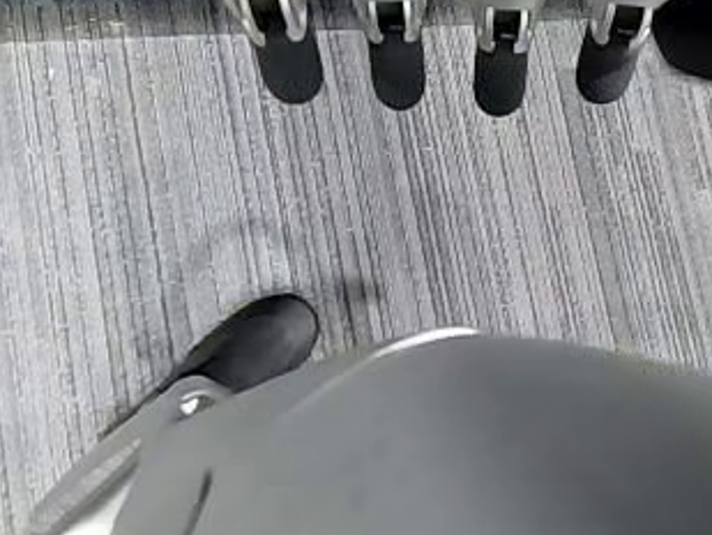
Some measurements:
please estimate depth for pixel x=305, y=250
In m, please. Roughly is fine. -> 0.64 m.
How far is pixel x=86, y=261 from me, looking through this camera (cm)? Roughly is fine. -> Depth: 61 cm.
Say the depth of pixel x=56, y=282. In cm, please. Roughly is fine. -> Maybe 61 cm.
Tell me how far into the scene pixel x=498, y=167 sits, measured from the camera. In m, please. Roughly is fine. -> Estimated at 0.67 m.
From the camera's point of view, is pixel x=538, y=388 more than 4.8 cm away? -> yes
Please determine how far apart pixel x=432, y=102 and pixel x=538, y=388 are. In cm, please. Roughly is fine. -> ~61 cm
